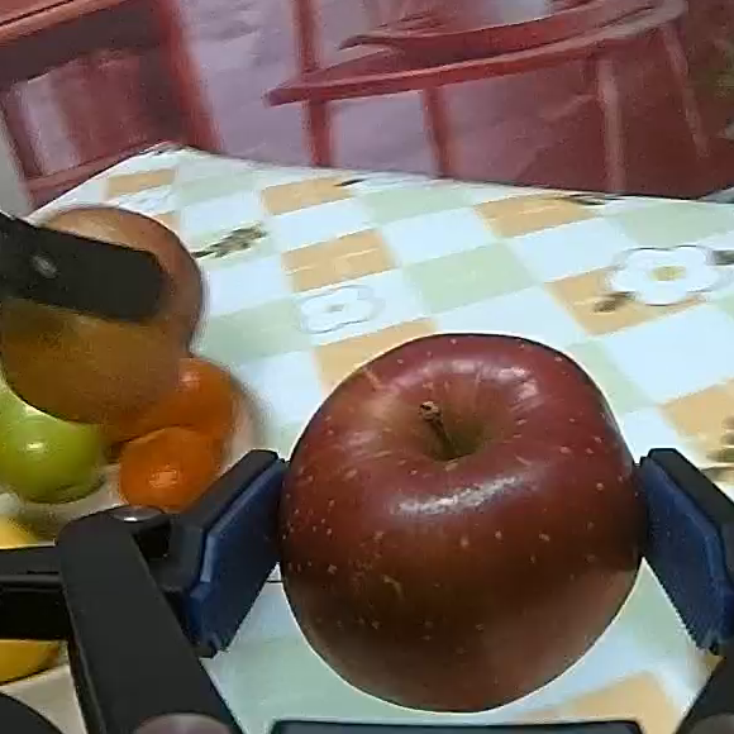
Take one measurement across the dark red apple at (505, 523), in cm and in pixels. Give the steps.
Actual size ≈ 5.0 cm
Edge pixels: (277, 523), (646, 523)
Size in the image = 646 − 277 = 369 px
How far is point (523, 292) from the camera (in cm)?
43.2
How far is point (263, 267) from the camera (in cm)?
49.9
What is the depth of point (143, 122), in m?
0.90
